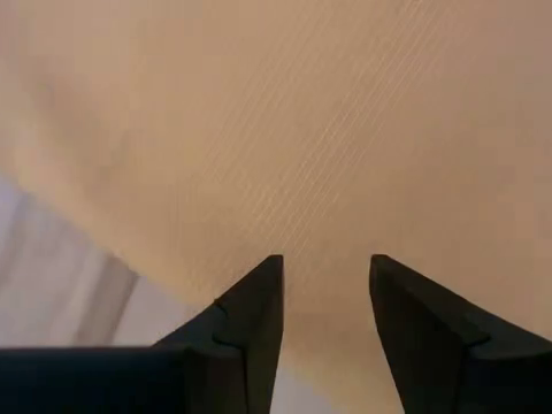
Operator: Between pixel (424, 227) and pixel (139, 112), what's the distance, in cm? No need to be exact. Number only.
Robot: 14
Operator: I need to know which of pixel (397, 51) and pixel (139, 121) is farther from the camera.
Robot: pixel (139, 121)
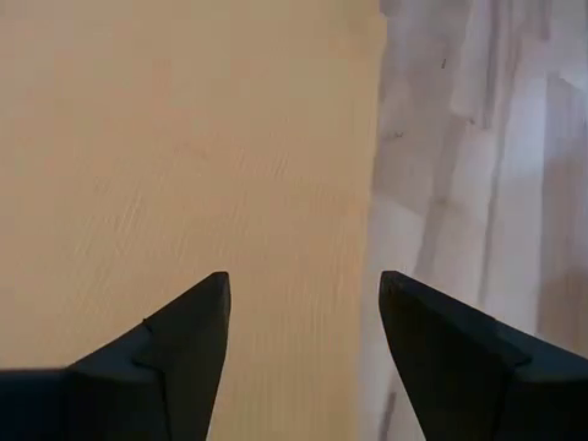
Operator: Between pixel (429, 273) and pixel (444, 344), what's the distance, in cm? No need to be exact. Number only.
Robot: 19
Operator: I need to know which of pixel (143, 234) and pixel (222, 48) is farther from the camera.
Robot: pixel (222, 48)
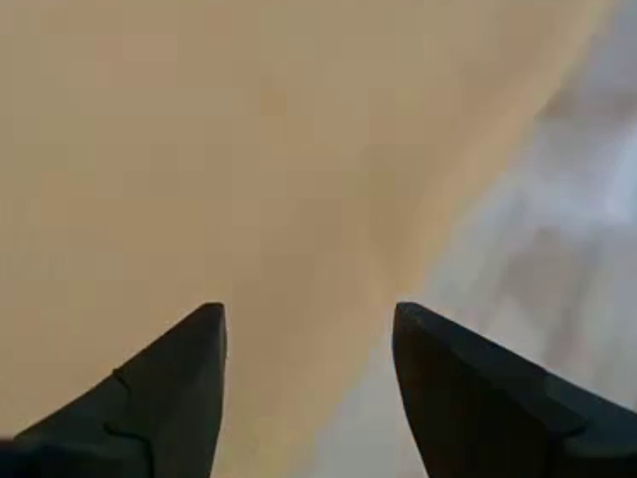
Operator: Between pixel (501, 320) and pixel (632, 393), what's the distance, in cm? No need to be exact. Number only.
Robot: 13
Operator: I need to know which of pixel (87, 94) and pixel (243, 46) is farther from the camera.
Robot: pixel (243, 46)
